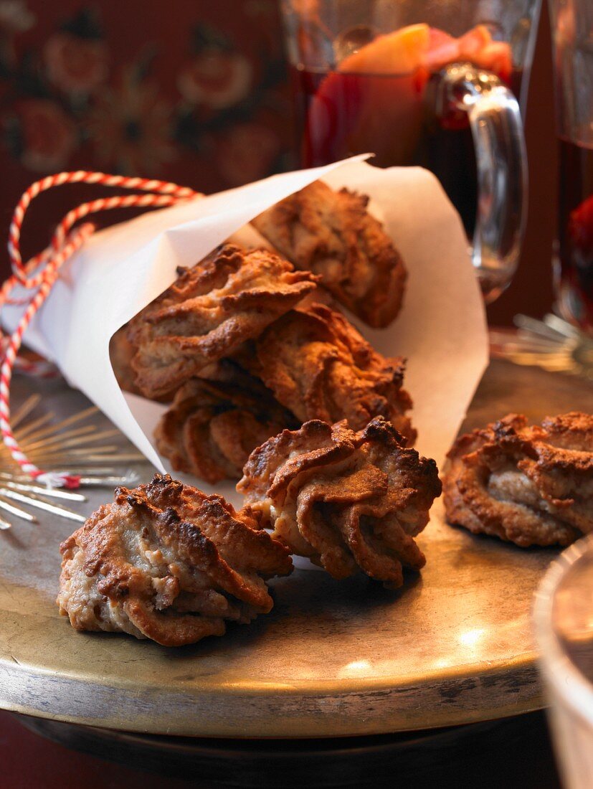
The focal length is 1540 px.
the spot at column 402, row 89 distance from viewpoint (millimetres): 503
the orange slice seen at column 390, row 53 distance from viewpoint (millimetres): 497
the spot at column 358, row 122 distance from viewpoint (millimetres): 510
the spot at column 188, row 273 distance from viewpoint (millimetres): 447
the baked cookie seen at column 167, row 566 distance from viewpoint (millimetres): 377
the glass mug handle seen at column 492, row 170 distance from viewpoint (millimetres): 494
